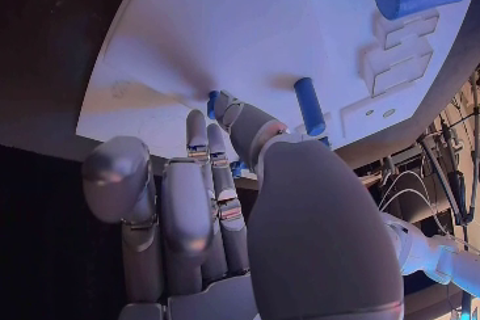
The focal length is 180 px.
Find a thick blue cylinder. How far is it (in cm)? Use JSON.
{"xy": [308, 105], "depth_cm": 13.1}
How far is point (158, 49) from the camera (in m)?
0.093
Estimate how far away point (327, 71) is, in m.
0.149
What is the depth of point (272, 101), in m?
0.175
